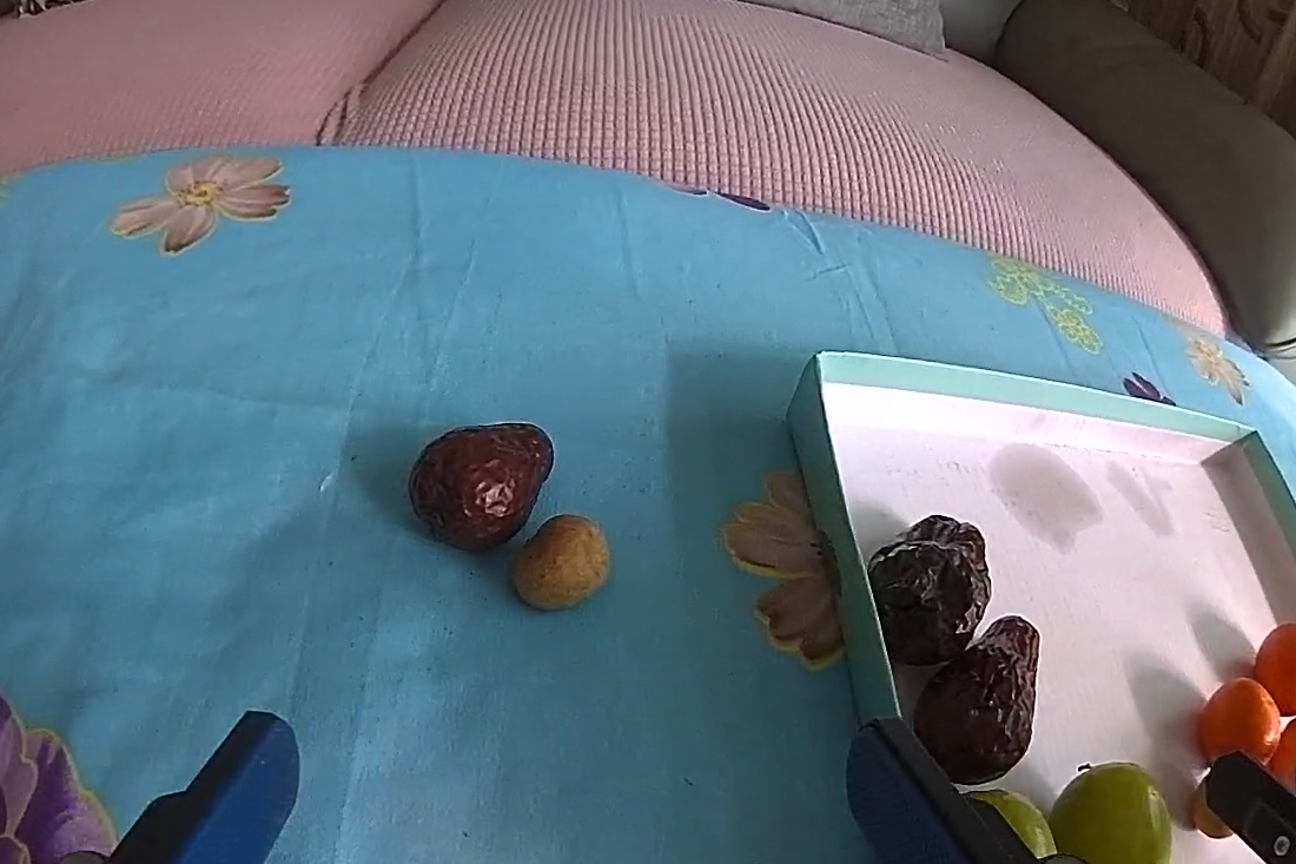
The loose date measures 3.3 cm across.
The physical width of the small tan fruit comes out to 2.7 cm.
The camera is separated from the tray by 19.0 cm.
